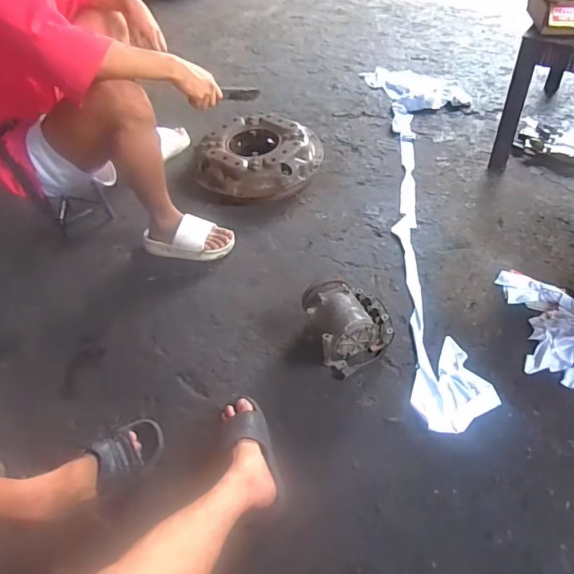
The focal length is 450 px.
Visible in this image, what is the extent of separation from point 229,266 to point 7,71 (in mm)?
746

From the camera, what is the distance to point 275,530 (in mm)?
819

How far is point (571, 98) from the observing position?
1.89 m

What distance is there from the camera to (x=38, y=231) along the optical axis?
5.004ft

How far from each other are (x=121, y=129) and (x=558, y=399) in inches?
45.68

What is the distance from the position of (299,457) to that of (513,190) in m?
1.17

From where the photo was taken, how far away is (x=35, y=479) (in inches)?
31.90

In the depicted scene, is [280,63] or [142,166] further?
[280,63]

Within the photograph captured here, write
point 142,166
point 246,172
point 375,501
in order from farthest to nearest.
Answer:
point 246,172
point 142,166
point 375,501

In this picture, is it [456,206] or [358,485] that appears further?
[456,206]

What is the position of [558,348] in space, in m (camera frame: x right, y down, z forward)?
(0.664, 0.149, 1.016)

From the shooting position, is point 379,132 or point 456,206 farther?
point 379,132

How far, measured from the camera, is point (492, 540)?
2.510 ft

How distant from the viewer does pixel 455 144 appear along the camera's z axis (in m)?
1.73

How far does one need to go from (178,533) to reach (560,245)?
1.29m

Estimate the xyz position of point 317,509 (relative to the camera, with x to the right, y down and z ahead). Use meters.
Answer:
(0.061, 0.434, 0.849)

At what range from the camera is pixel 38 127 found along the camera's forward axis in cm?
121.0

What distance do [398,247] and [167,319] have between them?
69.2 cm

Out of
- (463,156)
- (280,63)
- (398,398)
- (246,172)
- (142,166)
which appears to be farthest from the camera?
(280,63)

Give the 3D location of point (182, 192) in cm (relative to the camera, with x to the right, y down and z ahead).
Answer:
(-34.5, -31.6, 164.2)

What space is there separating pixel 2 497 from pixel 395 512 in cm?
66.9

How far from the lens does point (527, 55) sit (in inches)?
53.61

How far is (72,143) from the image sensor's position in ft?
4.12
